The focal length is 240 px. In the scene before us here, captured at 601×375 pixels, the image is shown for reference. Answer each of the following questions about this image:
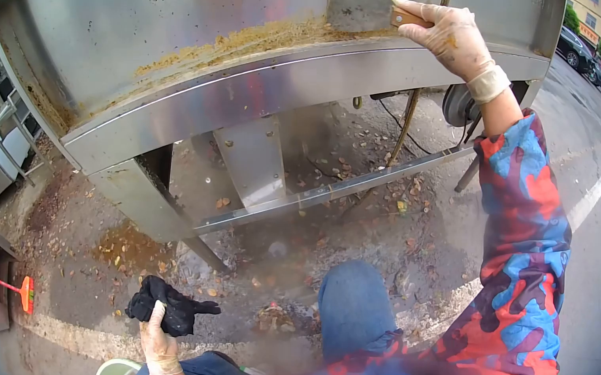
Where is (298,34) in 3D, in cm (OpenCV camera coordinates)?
(0.0, -21.9, 29.5)

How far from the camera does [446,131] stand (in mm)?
1308

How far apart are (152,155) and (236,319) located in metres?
0.665

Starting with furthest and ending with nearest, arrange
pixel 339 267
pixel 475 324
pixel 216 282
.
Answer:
pixel 216 282 > pixel 339 267 > pixel 475 324

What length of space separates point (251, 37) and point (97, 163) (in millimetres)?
319

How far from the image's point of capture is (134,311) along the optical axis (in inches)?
11.94

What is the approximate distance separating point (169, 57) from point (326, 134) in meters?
1.136

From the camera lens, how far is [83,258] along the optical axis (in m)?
0.890

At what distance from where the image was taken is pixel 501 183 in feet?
0.653

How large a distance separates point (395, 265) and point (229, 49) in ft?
3.082

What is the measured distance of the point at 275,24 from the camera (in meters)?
0.274

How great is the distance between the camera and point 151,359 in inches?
10.58

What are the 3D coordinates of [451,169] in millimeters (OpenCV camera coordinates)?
(835, -92, 1142)

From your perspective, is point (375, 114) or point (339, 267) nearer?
point (339, 267)

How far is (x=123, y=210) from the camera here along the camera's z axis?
408 mm

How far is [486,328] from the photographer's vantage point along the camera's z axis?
6.51 inches

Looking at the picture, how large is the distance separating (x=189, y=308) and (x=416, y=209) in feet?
3.295

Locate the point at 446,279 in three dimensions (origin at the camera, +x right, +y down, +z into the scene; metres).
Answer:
(0.615, 0.390, 0.829)

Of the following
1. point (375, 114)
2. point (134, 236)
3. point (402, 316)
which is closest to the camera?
point (402, 316)

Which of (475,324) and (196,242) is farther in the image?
(196,242)

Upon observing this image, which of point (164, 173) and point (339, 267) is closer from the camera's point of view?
point (339, 267)

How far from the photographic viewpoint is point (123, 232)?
3.390 ft

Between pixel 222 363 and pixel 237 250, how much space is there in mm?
489
